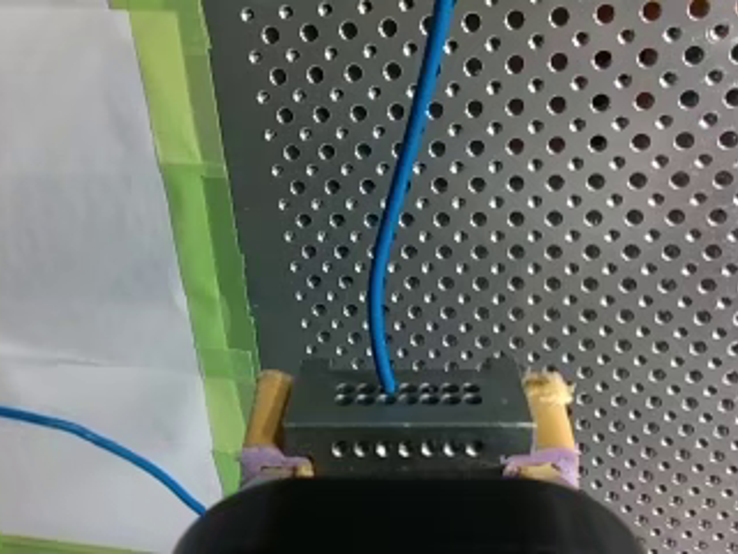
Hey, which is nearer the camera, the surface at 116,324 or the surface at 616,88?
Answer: The surface at 616,88.
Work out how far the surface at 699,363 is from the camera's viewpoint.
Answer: 387 mm.
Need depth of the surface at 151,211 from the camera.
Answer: 423 mm.
